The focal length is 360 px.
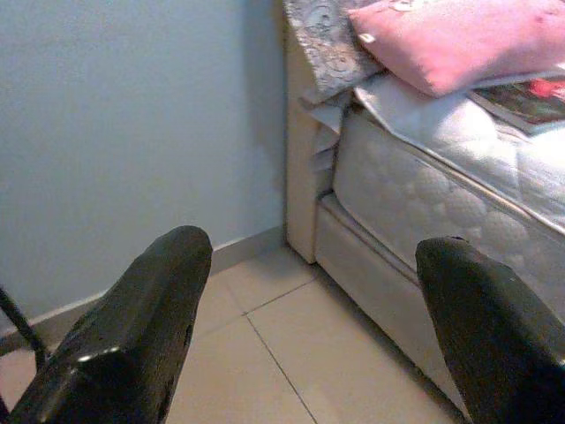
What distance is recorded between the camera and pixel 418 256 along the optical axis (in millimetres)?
102

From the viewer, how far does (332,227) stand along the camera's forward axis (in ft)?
2.912

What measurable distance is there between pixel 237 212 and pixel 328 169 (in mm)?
287

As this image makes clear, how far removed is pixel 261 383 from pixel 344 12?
0.800m

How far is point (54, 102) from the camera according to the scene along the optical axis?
2.053 ft

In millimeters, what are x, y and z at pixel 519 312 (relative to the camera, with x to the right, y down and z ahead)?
(41, 17, 63)

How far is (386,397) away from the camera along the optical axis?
0.790m

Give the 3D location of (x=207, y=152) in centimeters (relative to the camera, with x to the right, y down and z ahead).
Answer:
(-18.4, -14.3, 83.4)

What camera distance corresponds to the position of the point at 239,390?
811 mm

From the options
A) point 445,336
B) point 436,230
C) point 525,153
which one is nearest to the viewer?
point 445,336

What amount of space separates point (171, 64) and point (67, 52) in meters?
0.175

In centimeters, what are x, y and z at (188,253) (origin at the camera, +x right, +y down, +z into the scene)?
(-2.3, 0.9, 8.4)

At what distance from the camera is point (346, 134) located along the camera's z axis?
0.749 metres

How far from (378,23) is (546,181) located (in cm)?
37.5

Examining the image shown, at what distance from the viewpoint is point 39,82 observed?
59.9cm

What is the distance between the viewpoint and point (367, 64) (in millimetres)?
662

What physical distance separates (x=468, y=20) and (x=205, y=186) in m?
0.631

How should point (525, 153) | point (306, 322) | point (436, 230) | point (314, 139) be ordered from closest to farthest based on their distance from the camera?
point (525, 153)
point (436, 230)
point (314, 139)
point (306, 322)

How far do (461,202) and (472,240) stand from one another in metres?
0.063

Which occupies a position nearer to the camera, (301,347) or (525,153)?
(525,153)

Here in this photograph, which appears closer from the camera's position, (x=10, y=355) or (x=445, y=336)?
(x=445, y=336)

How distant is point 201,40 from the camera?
695mm

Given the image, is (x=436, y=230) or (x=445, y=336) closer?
(x=445, y=336)
